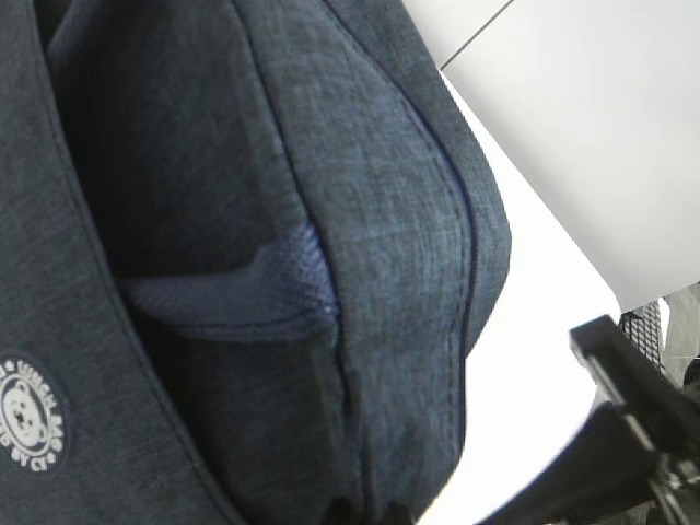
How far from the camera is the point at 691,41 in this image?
1.763 feet

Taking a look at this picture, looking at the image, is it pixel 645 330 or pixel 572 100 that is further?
pixel 645 330

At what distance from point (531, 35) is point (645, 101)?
14.2cm

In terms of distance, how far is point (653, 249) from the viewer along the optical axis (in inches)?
25.44

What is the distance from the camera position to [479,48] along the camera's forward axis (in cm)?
64.1

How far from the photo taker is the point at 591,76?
592mm

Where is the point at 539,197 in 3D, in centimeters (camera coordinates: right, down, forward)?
(23.6, -5.9, 67.1)

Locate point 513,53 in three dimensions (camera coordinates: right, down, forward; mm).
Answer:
(189, -220, 623)

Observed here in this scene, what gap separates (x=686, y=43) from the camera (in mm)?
540

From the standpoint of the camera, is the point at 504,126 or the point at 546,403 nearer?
the point at 546,403

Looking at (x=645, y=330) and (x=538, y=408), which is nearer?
(x=538, y=408)

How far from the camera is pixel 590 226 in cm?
66.0

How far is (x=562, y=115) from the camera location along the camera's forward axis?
0.621 meters

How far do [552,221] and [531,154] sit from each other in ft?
0.297

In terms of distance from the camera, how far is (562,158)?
2.096ft

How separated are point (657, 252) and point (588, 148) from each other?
15.2cm

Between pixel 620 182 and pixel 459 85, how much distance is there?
219mm

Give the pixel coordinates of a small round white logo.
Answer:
(27, 413)

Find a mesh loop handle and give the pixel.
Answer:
[235, 295]
